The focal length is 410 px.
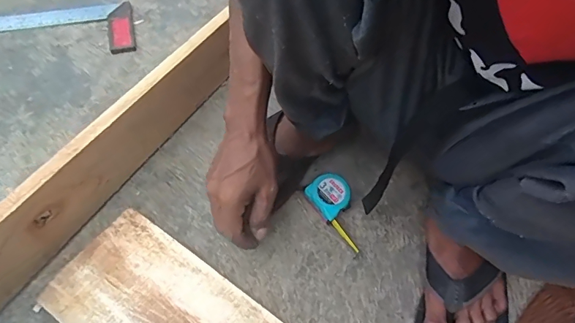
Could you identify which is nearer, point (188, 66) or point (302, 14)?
point (302, 14)

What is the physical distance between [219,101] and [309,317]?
14.22 inches

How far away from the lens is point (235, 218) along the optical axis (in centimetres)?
45.3

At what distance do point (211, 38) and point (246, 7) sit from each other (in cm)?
27.8

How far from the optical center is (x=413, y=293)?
1.761 feet

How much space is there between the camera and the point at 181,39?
732 mm

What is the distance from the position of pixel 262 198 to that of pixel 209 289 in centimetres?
13.5

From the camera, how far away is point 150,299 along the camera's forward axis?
0.478 meters

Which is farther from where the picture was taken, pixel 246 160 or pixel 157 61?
pixel 157 61

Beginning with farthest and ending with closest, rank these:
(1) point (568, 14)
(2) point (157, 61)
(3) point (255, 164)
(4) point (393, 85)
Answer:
(2) point (157, 61) > (3) point (255, 164) > (4) point (393, 85) > (1) point (568, 14)

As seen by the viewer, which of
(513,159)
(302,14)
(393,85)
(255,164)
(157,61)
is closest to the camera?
(302,14)

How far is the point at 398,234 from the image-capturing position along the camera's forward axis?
1.888ft

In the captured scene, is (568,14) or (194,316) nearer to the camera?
(568,14)

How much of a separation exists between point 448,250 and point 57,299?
1.530 ft

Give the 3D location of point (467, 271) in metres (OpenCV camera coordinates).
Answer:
(0.221, 0.135, 0.500)

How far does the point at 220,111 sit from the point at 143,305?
0.312 metres

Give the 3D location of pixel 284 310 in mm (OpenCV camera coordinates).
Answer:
(-4, 186, 509)

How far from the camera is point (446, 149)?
419 millimetres

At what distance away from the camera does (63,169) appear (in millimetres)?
440

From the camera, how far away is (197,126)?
635 mm

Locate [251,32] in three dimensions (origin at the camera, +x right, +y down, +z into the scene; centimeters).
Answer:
(-3.1, -11.1, 35.1)

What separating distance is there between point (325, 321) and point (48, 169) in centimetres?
36.3

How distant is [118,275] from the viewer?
1.603 feet
